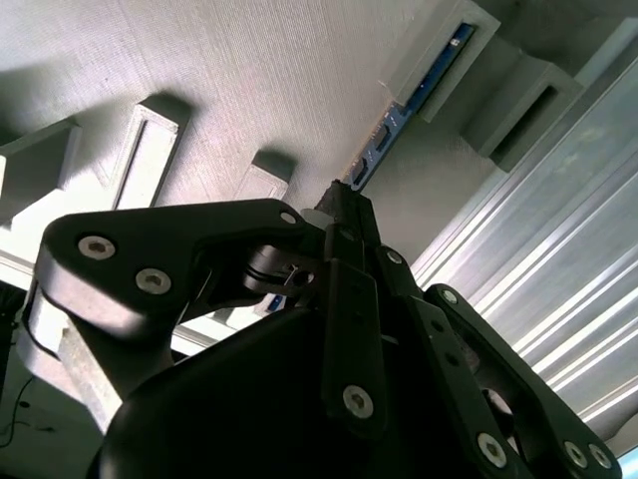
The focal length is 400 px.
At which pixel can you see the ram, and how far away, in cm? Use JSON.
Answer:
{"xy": [413, 94], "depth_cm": 12.9}

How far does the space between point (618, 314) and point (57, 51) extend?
0.291 metres

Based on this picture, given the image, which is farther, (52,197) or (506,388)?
(52,197)

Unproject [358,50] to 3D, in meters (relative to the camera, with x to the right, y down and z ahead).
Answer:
(0.015, -0.068, 0.144)

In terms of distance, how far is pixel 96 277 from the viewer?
0.227 feet

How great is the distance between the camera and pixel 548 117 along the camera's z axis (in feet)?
0.425

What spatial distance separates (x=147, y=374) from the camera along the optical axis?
0.227 feet

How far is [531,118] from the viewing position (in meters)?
0.132

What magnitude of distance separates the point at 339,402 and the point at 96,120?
0.154 m

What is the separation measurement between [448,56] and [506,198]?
0.081 metres

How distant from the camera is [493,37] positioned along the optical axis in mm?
140

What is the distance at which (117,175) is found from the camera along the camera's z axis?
16.0 centimetres

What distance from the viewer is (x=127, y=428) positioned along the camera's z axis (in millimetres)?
54

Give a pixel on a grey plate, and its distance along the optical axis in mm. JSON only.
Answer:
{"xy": [249, 80], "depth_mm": 150}

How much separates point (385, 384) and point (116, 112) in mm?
148

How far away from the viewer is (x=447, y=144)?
161 millimetres

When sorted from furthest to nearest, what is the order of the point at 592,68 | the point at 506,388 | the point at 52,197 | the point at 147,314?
1. the point at 52,197
2. the point at 592,68
3. the point at 506,388
4. the point at 147,314

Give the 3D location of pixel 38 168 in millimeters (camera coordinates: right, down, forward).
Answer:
(-108, -26, 151)

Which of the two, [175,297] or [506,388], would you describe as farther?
[506,388]
